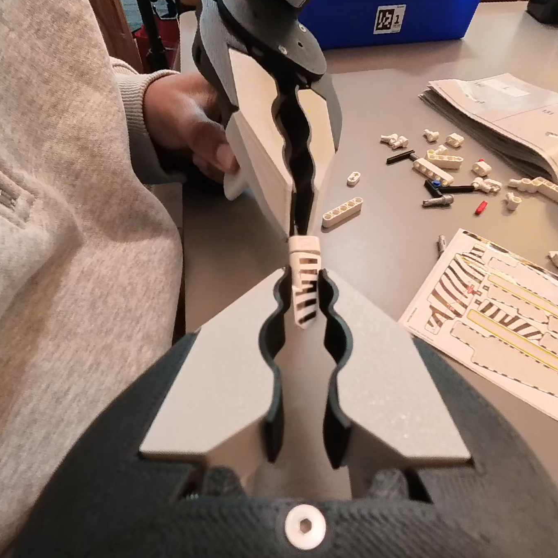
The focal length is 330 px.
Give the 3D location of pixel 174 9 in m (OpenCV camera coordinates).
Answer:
(-0.545, -1.462, 1.982)

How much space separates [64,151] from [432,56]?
0.48m

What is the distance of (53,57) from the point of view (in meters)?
0.20

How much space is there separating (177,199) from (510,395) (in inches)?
10.65

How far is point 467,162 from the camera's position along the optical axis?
302 mm

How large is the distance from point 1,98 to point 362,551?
223mm

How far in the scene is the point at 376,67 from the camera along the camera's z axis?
1.420 ft

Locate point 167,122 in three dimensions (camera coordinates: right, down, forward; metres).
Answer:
(-0.069, -0.099, 0.229)

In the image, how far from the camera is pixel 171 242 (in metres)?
0.23

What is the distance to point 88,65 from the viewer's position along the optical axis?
0.693 ft

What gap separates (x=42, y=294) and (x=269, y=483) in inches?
5.64

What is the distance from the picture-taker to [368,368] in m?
0.08

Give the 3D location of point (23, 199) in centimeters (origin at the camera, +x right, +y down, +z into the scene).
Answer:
(-11.7, -3.5, 17.0)

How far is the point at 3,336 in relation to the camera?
15.6 centimetres

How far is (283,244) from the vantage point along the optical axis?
245 millimetres

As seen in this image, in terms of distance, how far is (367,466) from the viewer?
0.220ft

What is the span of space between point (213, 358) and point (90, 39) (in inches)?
8.76
